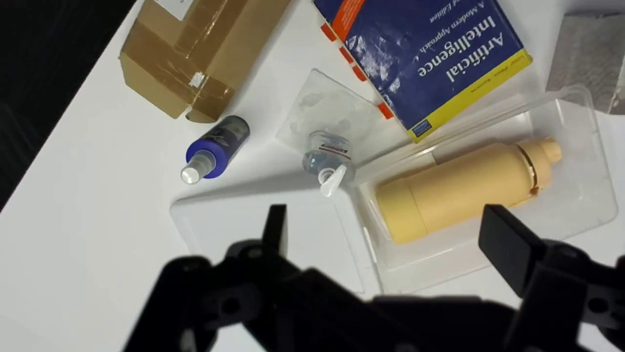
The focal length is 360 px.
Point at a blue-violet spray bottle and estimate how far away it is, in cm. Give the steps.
Pixel: (217, 146)
Opposite edges: (203, 136), (227, 166)
Apparent size = sqrt((227 - 203)^2 + (166 - 136)^2) = 38 px
Real size: about 4.7 cm
Distance from the camera = focal length * real size / apparent size = 360 * 4.7 / 38 = 44.5 cm
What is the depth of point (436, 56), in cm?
47.0
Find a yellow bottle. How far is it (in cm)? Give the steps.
Pixel: (458, 187)
Opposite edges: (380, 217), (560, 154)
Apparent size = sqrt((560 - 380)^2 + (217 - 154)^2) = 191 px
Real size: about 27.3 cm
Distance from the camera = focal length * real size / apparent size = 360 * 27.3 / 191 = 51.5 cm
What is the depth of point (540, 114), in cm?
53.0
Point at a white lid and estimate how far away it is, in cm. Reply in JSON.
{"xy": [312, 236], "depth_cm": 51.2}
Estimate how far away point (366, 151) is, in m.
0.568
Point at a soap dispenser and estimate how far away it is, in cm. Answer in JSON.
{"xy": [330, 155], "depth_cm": 45.6}
